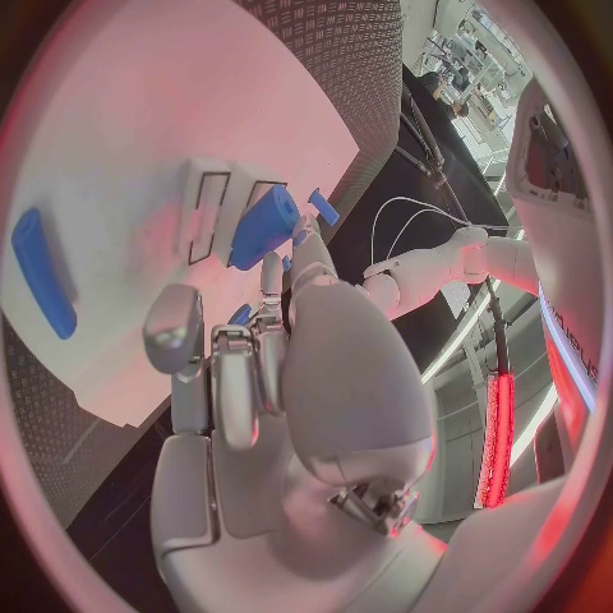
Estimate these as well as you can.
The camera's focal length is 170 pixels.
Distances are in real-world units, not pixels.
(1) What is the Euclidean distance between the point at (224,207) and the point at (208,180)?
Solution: 0.9 in
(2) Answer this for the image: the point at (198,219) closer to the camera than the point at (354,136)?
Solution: yes
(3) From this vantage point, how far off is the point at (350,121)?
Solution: The depth is 6.0 in.
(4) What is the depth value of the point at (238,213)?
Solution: It's about 4.1 in away.
